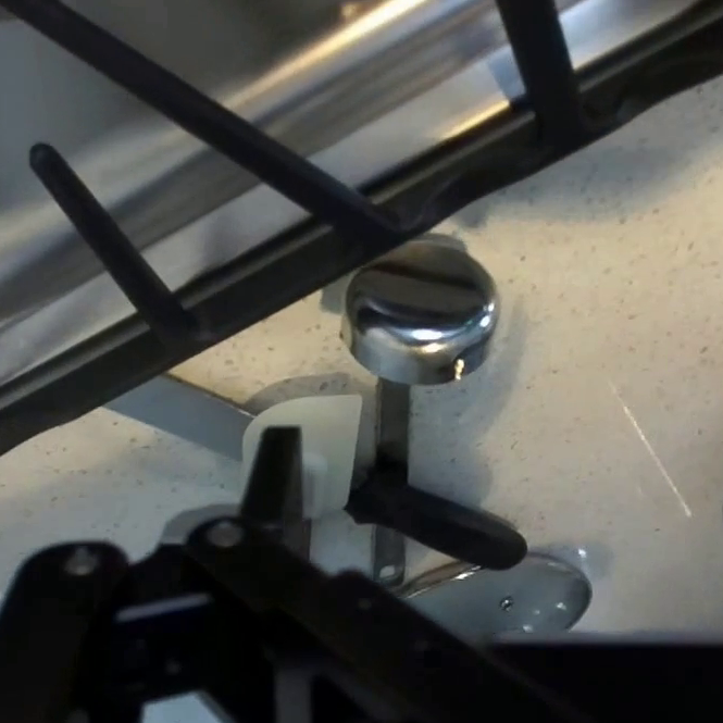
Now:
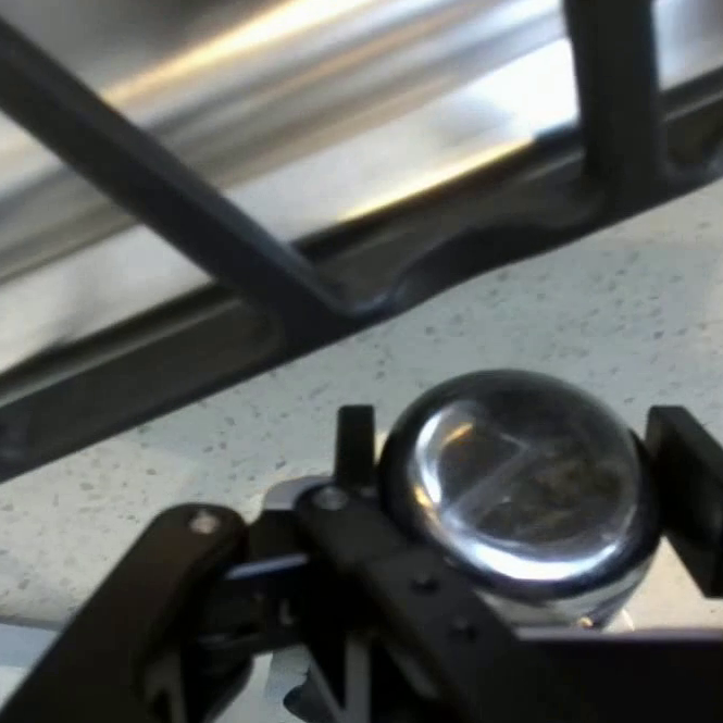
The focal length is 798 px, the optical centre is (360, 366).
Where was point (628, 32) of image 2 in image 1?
[552, 49]
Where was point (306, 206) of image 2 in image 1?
[366, 160]
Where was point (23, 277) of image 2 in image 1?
[186, 224]
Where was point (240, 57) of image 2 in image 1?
[316, 69]
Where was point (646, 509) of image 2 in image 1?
moved
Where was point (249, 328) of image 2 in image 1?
[339, 245]
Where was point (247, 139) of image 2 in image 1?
[323, 120]
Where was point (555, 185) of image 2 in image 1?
[522, 137]
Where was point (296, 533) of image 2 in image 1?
on the gripper
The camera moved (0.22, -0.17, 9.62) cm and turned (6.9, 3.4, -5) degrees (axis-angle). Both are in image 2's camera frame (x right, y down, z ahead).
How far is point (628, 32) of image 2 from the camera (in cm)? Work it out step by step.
Same point in image 1: (552, 49)
Lens distortion: small
Corrected for the turn = (552, 49) rotated by (-6.9, -3.4, 5) degrees = (518, 174)
Disparity in y = 174 − 32 = 142 px
Pixels from centre = 174 − 366 = -192 px
Depth = (focal length × move down − pixels from centre × move ahead) ÷ disparity = (798 × (-0.17) − (-192) × 9.62) ÷ 142 = (-135.66 − (-1847.04)) ÷ 142 = 1711.38 ÷ 142 = 12.1 cm
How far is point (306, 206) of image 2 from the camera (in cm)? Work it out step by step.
Same point in image 1: (366, 160)
Lens distortion: small
Corrected for the turn = (366, 160) rotated by (-6.9, -3.4, 5) degrees = (332, 259)
Disparity in y = 259 − 206 = 53 px
Pixels from centre = 259 − 366 = -107 px
Depth = (focal length × move down − pixels from centre × move ahead) ÷ disparity = (798 × (-0.17) − (-107) × 9.62) ÷ 53 = (-135.66 − (-1029.34)) ÷ 53 = 893.68 ÷ 53 = 16.9 cm
